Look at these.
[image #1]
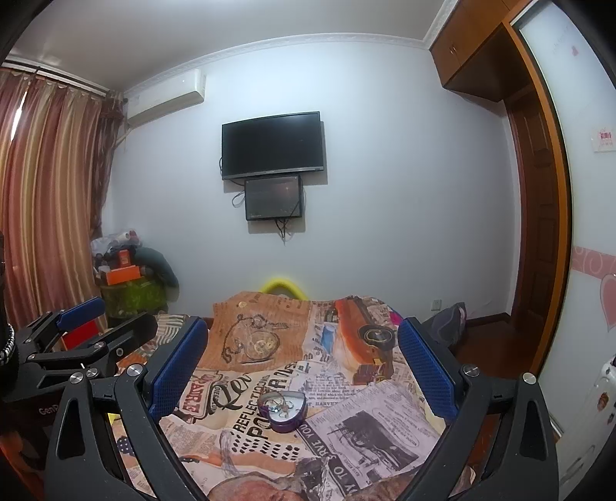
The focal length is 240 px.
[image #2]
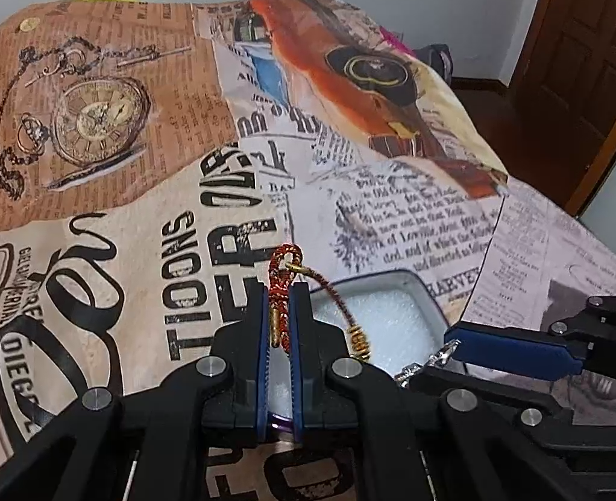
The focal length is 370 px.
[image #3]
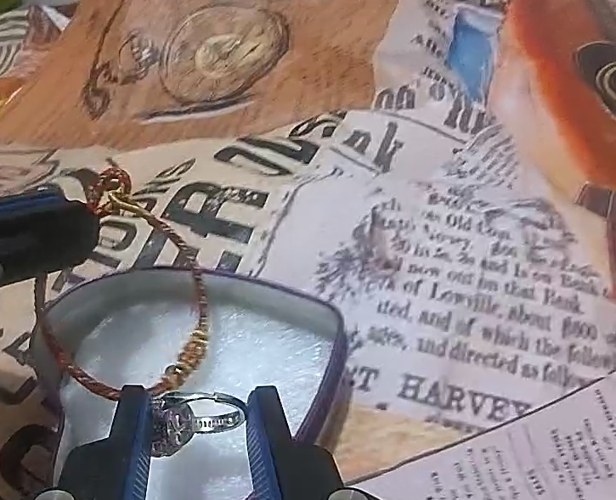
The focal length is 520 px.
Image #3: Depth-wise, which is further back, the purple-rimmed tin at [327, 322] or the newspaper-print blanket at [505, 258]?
The newspaper-print blanket
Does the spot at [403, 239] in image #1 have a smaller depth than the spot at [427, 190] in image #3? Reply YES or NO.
NO
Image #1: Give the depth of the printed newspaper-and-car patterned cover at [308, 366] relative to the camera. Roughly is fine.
63 cm
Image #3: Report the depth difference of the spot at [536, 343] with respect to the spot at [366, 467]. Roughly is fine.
3 cm
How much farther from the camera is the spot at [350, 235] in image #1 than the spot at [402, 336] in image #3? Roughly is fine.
145 cm
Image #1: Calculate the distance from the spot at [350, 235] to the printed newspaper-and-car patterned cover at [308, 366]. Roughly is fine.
115 cm
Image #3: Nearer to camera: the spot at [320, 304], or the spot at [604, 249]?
The spot at [320, 304]
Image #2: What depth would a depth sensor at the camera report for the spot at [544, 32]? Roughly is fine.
141 cm
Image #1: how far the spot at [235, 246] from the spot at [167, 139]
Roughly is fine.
116 cm
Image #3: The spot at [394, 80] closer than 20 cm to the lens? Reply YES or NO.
NO
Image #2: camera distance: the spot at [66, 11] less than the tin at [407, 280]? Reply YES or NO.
NO
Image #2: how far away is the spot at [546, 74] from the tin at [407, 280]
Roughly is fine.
204 cm
